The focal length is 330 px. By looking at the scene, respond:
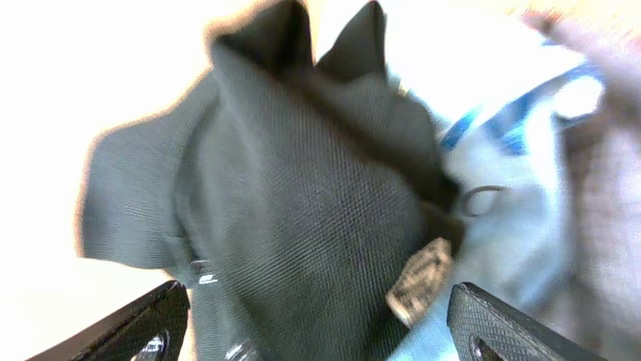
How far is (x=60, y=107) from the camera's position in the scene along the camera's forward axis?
281 mm

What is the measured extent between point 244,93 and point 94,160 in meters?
0.095

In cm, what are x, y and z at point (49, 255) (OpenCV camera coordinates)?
(-29.2, 8.3, 35.0)

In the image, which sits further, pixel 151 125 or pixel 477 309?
pixel 151 125

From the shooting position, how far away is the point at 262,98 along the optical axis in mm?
116

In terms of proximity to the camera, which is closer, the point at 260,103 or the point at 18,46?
the point at 260,103

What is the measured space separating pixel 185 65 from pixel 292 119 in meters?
0.224

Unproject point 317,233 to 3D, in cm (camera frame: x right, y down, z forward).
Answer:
(0.0, 1.7, 10.3)

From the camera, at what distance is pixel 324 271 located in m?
0.102

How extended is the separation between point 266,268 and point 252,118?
0.168 ft

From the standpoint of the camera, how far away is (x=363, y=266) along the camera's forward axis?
100 millimetres

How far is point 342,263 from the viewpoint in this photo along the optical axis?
10.1 cm

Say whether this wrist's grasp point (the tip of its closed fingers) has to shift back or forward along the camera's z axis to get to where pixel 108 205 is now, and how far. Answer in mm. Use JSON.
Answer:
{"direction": "forward", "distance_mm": 58}

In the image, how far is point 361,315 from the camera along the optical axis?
10.0 cm

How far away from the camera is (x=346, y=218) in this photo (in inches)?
3.99

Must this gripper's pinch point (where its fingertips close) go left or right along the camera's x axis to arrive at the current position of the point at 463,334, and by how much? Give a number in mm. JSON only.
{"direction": "right", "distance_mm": 39}

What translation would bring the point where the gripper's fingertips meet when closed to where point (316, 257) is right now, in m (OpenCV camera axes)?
(0.000, -0.010, 0.007)

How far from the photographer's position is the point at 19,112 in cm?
27.1

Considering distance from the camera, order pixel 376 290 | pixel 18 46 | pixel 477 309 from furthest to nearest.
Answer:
pixel 18 46, pixel 376 290, pixel 477 309

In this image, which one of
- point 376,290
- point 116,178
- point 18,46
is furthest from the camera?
point 18,46

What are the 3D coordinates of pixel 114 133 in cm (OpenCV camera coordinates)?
(-10.1, -2.2, 16.0)

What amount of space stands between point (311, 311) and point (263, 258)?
0.075ft

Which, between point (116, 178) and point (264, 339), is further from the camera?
point (116, 178)

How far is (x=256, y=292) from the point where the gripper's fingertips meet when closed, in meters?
0.024

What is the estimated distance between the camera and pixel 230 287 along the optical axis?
11.0cm

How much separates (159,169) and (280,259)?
77 millimetres
